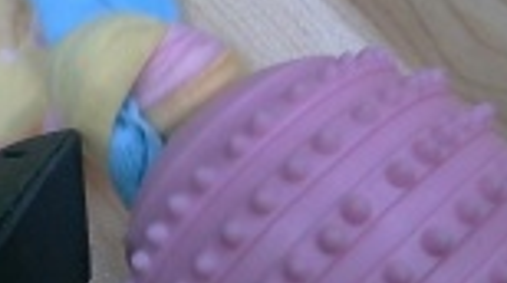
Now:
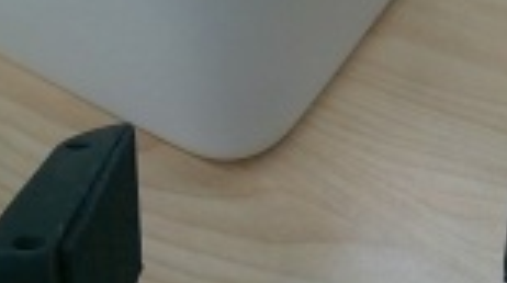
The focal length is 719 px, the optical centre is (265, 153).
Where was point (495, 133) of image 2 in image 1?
out of view
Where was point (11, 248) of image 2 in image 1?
on the gripper
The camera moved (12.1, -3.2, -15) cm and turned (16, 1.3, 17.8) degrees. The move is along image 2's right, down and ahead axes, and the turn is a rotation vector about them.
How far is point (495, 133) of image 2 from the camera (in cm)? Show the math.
Match in image 1: out of view, so can't triangulate
Estimated depth ≈ 30.1 cm
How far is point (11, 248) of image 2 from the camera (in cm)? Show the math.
Match in image 1: it moves with the camera, so can't triangulate
Estimated depth ≈ 7.2 cm
